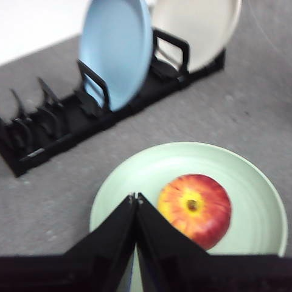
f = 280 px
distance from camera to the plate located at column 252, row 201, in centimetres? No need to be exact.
31 centimetres.

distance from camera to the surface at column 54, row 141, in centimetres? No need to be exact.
42 centimetres.

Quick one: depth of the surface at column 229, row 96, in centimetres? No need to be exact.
46 centimetres.

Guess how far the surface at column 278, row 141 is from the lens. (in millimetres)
378 millimetres.

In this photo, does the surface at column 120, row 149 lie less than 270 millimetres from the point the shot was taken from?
No.

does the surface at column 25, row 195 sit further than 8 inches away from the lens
Yes.

